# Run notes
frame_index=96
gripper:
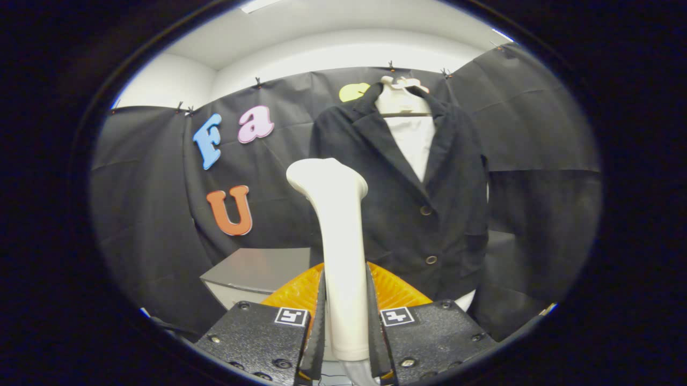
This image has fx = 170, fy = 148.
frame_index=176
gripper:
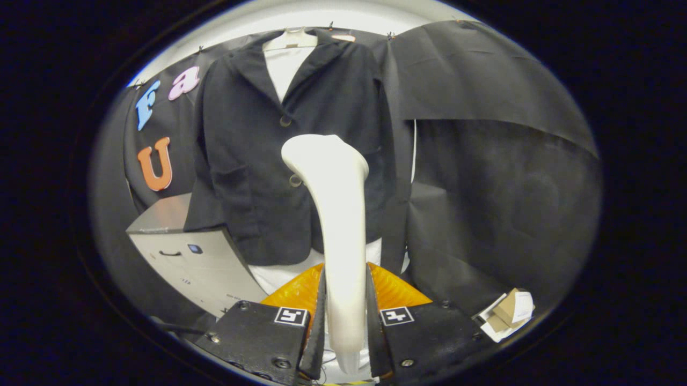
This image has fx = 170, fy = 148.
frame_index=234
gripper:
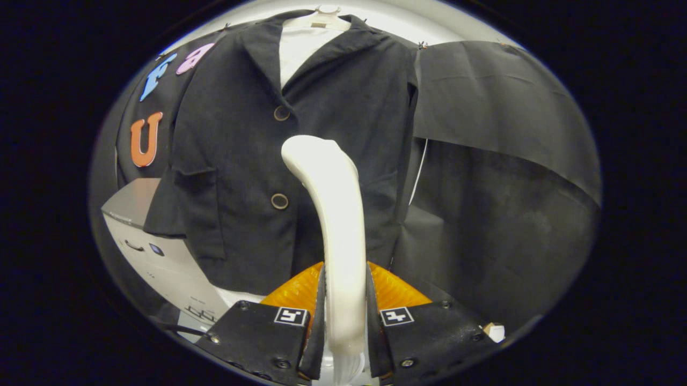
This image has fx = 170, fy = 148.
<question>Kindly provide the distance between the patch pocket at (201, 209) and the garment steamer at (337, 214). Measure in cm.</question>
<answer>19.3</answer>
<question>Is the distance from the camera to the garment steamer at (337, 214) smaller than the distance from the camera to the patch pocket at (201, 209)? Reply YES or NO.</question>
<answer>YES</answer>
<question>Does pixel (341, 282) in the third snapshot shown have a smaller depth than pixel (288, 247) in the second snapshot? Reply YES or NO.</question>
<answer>YES</answer>
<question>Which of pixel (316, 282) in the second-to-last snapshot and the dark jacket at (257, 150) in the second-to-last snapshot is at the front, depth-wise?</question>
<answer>pixel (316, 282) in the second-to-last snapshot</answer>
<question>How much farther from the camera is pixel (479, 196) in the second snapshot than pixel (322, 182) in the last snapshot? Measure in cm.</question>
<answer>46.3</answer>
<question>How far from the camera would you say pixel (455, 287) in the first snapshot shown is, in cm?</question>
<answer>30.8</answer>
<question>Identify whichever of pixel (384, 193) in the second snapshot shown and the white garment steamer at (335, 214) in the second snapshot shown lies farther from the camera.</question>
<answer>pixel (384, 193) in the second snapshot shown</answer>
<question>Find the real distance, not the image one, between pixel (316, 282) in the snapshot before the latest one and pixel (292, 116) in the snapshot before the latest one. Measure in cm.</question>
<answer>28.9</answer>
